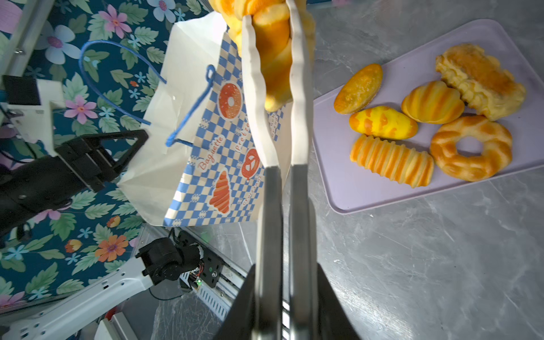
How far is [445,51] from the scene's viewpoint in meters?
0.38

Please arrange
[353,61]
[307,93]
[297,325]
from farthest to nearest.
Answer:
1. [353,61]
2. [307,93]
3. [297,325]

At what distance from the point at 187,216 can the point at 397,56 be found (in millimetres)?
506

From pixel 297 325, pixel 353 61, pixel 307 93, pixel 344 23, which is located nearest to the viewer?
pixel 297 325

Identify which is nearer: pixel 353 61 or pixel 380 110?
pixel 380 110

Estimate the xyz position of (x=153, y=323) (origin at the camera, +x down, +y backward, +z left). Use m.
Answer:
(0.456, -0.582, 0.402)

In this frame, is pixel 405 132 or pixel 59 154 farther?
pixel 405 132

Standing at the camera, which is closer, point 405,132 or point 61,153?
point 61,153

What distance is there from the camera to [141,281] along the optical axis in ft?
1.32

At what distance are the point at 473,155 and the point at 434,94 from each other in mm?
123

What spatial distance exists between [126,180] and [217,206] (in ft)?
0.49

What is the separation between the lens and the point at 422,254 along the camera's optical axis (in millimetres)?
337

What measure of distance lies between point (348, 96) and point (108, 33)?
26.19 inches

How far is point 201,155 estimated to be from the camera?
0.25 meters

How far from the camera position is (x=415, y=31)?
0.42m

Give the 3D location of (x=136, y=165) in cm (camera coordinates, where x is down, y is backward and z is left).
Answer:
(0.2, -31.3, 24.3)

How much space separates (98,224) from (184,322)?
39.6 cm

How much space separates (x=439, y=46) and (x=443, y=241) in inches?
14.09

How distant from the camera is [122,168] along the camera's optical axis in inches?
11.52

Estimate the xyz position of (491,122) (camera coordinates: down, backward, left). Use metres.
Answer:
(-0.065, -0.313, -0.340)

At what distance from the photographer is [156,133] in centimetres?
33.3

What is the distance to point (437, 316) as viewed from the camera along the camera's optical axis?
0.31 m

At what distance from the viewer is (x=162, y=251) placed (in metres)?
0.45
